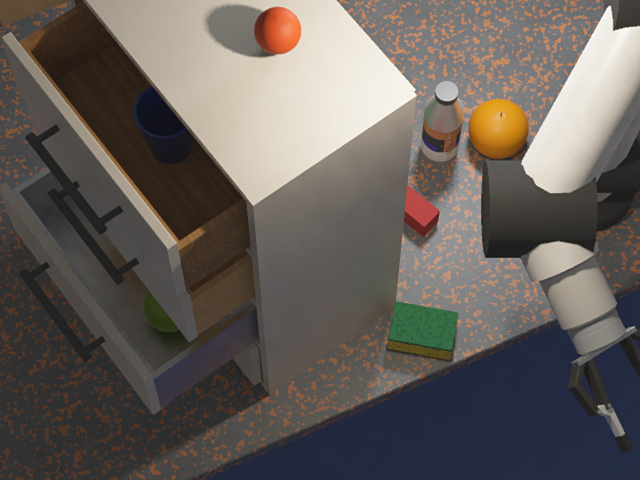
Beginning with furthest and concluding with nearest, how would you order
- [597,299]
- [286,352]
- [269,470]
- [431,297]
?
[269,470] → [431,297] → [286,352] → [597,299]

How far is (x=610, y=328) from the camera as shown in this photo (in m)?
1.91

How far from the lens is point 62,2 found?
254.5 cm

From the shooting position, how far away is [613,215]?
2369mm

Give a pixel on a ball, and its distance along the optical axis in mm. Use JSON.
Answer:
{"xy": [277, 30], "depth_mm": 1792}

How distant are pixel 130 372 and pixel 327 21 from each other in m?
0.50

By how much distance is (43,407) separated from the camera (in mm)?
2295

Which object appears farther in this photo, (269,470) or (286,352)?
(269,470)

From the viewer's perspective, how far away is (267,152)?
178.7 cm

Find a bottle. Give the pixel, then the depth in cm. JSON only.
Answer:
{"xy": [442, 125], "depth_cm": 232.9}

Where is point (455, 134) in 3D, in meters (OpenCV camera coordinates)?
(0.184, -0.143, 2.362)

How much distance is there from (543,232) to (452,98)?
1.477 ft

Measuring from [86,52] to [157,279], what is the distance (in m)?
0.27

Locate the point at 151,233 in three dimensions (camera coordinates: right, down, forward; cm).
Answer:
(-17.3, -0.7, 178.1)

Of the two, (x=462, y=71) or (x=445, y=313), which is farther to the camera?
(x=462, y=71)

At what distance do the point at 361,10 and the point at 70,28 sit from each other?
717mm

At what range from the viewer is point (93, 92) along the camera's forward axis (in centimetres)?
197.7

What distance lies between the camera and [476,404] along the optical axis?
2.98 m

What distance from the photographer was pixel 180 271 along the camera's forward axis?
182.6cm
